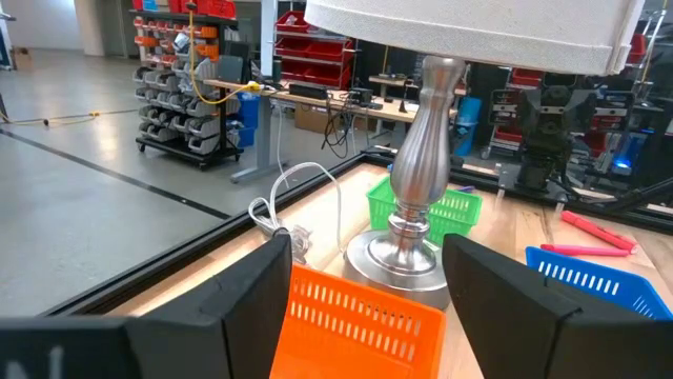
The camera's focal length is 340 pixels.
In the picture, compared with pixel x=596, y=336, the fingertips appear higher.
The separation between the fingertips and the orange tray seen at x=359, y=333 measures 21.4 centimeters.
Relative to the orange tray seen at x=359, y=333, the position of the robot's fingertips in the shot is higher.
